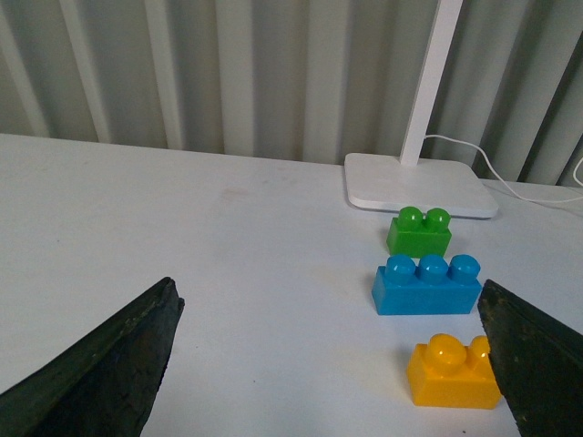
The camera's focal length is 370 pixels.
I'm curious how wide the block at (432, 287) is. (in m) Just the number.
0.056
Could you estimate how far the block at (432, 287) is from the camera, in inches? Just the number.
13.0
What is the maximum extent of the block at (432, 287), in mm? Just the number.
96
